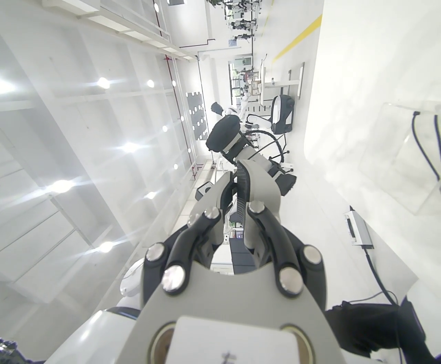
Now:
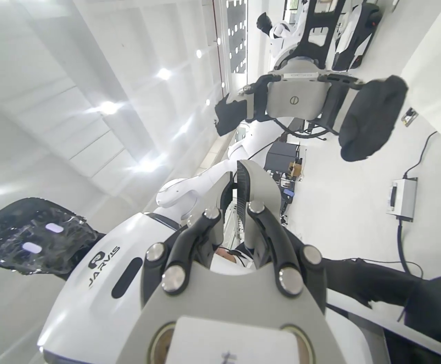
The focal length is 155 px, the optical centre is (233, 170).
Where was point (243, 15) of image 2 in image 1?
[200, 100]
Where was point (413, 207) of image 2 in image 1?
[368, 234]
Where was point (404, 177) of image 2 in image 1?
[351, 209]
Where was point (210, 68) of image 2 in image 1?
[176, 138]
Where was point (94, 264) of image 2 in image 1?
out of view
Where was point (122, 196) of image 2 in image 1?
[62, 298]
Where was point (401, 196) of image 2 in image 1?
[355, 226]
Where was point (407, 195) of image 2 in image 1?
[359, 225]
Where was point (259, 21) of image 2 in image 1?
[213, 107]
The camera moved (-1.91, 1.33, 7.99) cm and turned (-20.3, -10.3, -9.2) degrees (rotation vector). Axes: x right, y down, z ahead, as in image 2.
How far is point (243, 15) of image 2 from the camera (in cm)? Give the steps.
Match in image 1: (200, 100)
Lens distortion: small
Without the rotation = (200, 100) rotated by (20.3, 10.3, 9.2) degrees = (243, 16)
Disparity in y = 16 - 15 = 1 px, too small to triangulate
Estimated depth ≈ 537.3 cm
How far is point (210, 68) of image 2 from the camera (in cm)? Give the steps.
Match in image 1: (176, 138)
Lens distortion: small
Without the rotation = (176, 138) rotated by (20.3, 10.3, 9.2) degrees = (211, 69)
Disparity in x = 211 - 210 = 1 px, too small to triangulate
Estimated depth ≈ 572.2 cm
